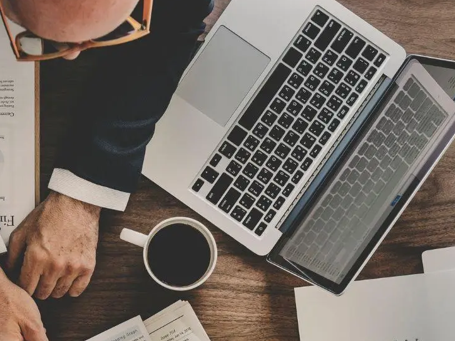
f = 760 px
The camera sees the laptop keyboard at 288,121 at a depth of 37 inches.
The distance between the camera and the spot at pixel 267,8 comes out to 38 inches.
The direct distance between the spot at pixel 267,8 and the laptop keyboard at 288,121 works out to 6 inches.
In this image, the depth of the spot at pixel 133,273 is roughly 38 inches.
